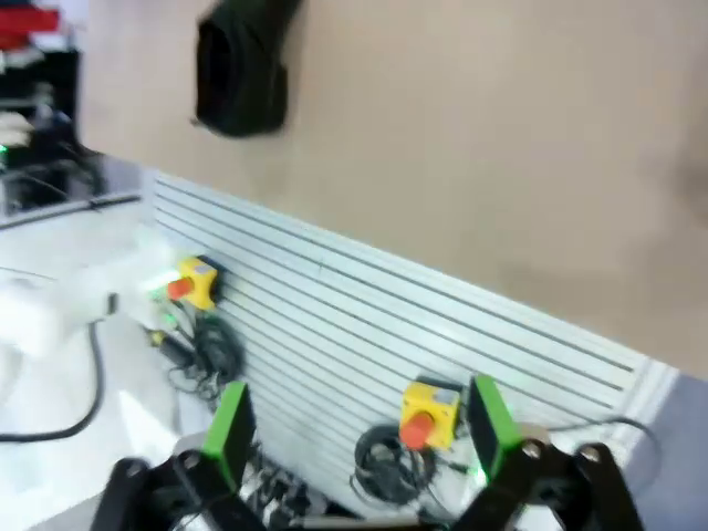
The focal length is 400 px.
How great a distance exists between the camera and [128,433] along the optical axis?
1.04 metres

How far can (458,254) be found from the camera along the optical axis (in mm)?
360

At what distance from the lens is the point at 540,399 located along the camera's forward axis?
0.49 m

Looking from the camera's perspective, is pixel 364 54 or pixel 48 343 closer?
pixel 364 54

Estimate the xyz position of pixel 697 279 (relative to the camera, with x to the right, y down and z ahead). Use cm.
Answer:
(28.7, 0.5, 24.7)

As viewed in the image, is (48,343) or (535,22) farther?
(48,343)

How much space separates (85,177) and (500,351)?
3.07m

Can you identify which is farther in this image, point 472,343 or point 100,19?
point 100,19

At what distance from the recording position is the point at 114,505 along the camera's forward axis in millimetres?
85

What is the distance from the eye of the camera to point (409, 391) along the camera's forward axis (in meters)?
0.54

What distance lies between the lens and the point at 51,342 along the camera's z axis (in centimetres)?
53.4

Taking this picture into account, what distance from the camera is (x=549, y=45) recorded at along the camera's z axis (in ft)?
0.86

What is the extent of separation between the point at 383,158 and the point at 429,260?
106 millimetres

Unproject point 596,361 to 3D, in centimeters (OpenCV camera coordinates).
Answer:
(30.6, 11.1, 43.5)

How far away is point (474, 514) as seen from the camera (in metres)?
0.08

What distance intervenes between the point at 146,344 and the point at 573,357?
3.506 ft

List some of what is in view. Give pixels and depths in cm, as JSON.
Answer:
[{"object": "blurred shoe", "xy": [238, 66], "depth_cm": 32.9}]

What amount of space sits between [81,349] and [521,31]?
1384 mm
